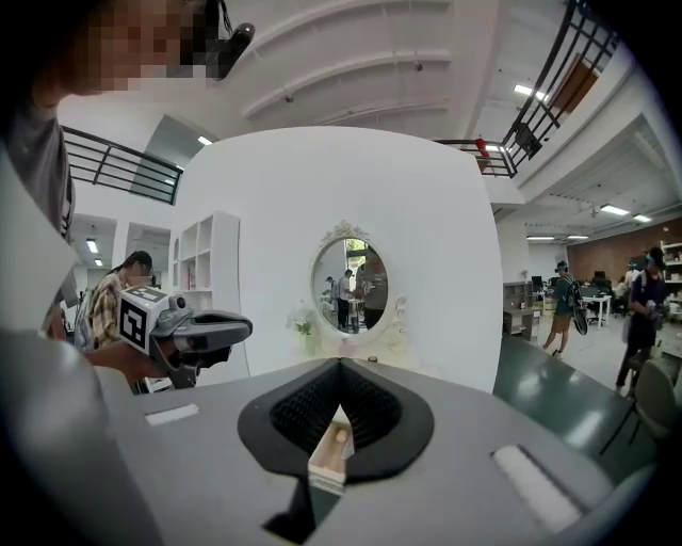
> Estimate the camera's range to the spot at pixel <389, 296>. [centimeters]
I'd say 87.3cm.
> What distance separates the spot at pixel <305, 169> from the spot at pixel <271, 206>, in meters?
~0.403m
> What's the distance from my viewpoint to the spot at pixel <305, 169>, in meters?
I'd say 1.111m.
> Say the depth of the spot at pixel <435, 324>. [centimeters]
Looks like 80.2cm.
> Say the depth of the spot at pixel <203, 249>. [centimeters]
Close to 119.0cm.
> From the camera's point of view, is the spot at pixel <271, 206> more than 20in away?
Yes.
